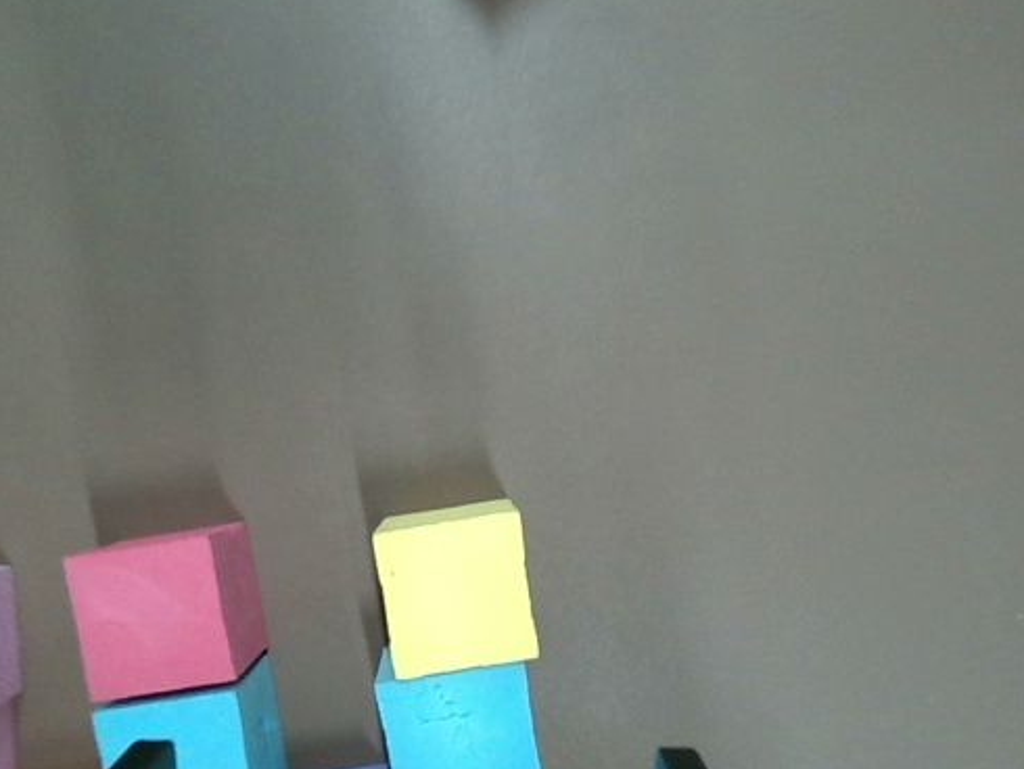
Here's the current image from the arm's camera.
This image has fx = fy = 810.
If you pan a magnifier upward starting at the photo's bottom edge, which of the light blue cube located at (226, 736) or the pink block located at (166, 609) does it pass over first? the light blue cube
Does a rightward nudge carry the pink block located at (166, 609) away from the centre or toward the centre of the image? toward the centre
